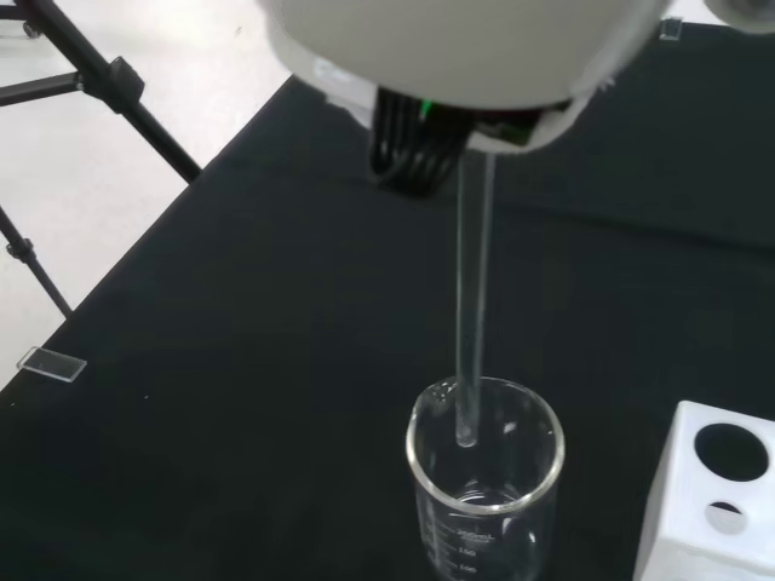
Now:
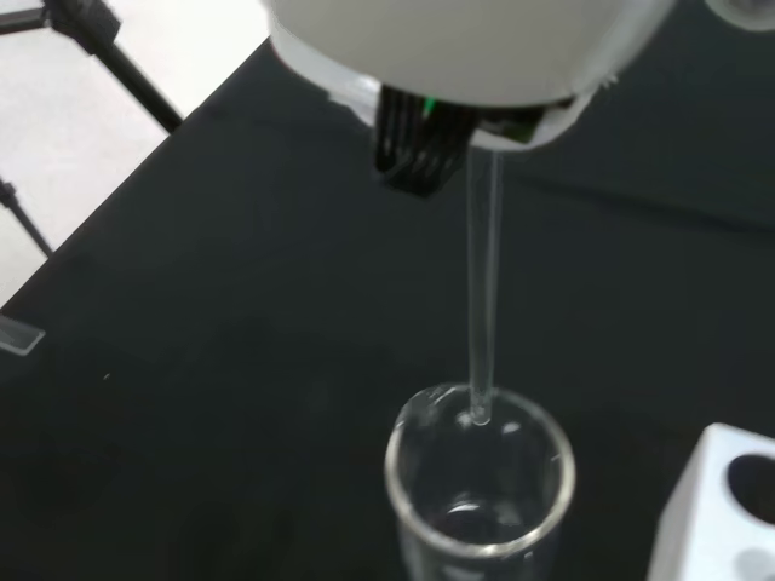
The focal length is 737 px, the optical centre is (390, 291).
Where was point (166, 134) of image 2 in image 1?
[187, 184]
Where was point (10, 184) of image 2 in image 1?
[28, 240]
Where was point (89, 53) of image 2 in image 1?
[116, 113]
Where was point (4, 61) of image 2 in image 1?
[11, 127]
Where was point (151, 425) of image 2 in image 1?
[188, 437]
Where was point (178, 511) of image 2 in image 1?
[217, 511]
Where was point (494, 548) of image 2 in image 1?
[500, 507]
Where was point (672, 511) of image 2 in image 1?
[657, 485]
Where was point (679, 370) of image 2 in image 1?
[661, 370]
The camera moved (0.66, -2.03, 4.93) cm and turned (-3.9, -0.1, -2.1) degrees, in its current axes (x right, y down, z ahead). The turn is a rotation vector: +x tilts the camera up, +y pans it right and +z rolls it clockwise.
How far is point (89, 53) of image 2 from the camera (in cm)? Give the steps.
Same point in image 1: (116, 113)
Lens distortion: small
Corrected for the turn = (116, 113) rotated by (3.9, 0.1, 2.1) degrees = (120, 49)
Disparity in x = 120 - 89 = 31 px
Pixels from centre = 120 - 390 = -270 px
Depth = (focal length * move right - pixels from centre * move ahead) / disparity = (737 * 0.66 - (-270) * 4.93) / 31 = (486.42 - (-1331.1)) / 31 = 1817.52 / 31 = 58.6 cm
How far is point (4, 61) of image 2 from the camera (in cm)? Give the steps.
Same point in image 1: (11, 127)
Lens distortion: small
Corrected for the turn = (11, 127) rotated by (3.9, 0.1, 2.1) degrees = (13, 60)
Disparity in x = 13 - 4 = 9 px, too small to triangulate
Depth: about 220.3 cm
